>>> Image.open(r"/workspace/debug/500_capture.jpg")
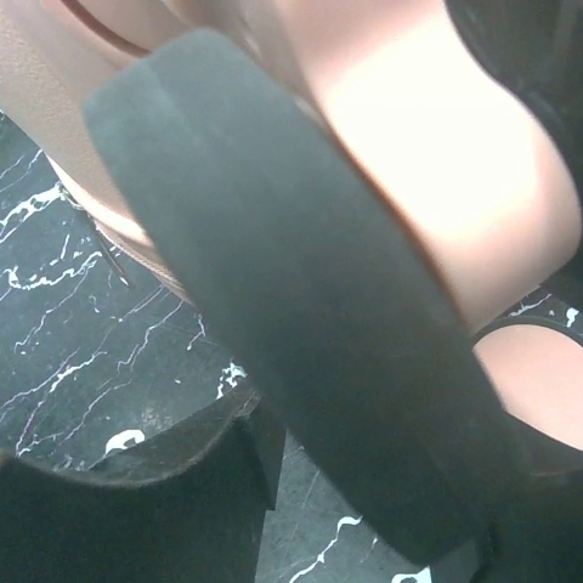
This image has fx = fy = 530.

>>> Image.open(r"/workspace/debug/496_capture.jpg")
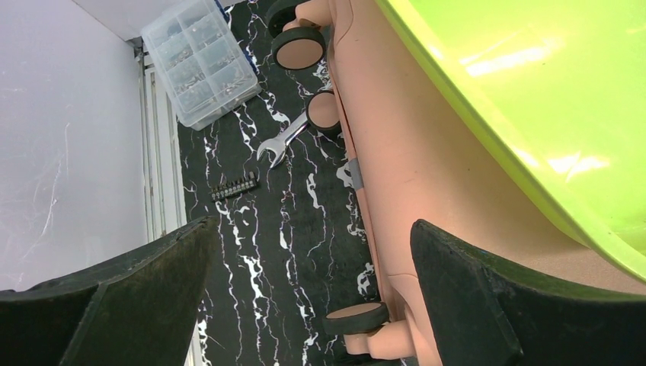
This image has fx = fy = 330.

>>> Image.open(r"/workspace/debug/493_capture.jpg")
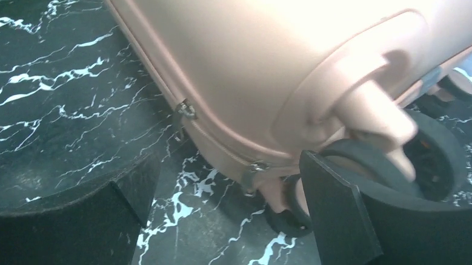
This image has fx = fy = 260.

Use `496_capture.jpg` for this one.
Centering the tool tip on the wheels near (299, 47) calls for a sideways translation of 1.5 cm left.
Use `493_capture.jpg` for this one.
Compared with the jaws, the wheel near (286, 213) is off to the right.
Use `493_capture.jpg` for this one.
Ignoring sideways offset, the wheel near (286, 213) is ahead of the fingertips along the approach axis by 1.7 cm.
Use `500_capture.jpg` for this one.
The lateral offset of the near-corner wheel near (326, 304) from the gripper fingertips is 0.1 cm left.
